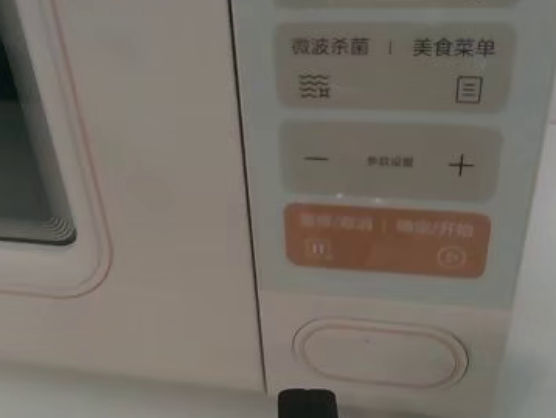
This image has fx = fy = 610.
### Need to know the nearer one: the button at pixel column 385, row 355 or the spot at column 472, row 137.
The spot at column 472, row 137

### How far into the scene is the spot at column 246, row 310, counting from the camera?
20.8 centimeters

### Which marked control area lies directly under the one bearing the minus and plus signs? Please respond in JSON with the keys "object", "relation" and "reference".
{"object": "orange control area", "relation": "directly under", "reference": "control area with the minus and plus signs"}

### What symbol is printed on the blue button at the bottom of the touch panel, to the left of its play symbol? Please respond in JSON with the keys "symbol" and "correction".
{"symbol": "pause symbol (two vertical bars)", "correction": "The button is orange, not blue."}

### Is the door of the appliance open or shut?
The door of the appliance is shut.

